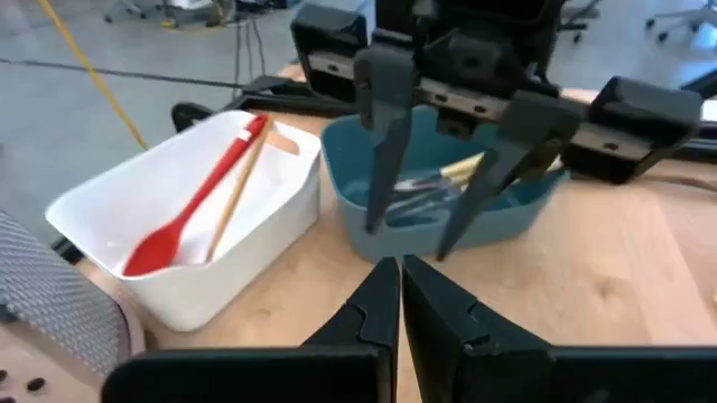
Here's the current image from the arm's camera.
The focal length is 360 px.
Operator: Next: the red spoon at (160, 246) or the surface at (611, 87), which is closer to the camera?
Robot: Between the red spoon at (160, 246) and the surface at (611, 87), the lens is nearest to the surface at (611, 87).
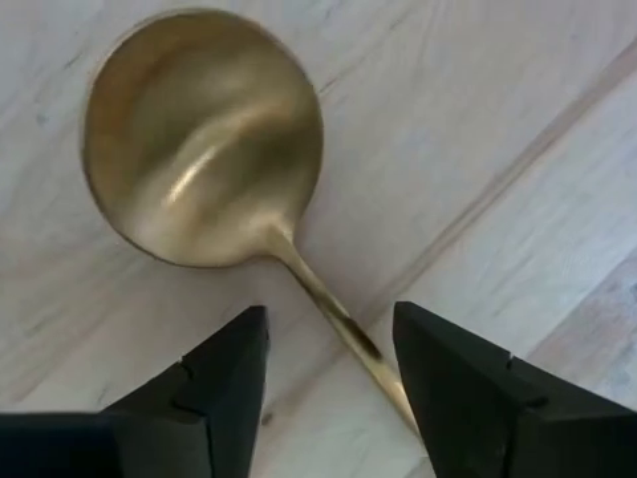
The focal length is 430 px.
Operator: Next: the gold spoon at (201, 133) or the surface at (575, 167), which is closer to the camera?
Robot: Between the gold spoon at (201, 133) and the surface at (575, 167), the lens is nearest to the gold spoon at (201, 133).
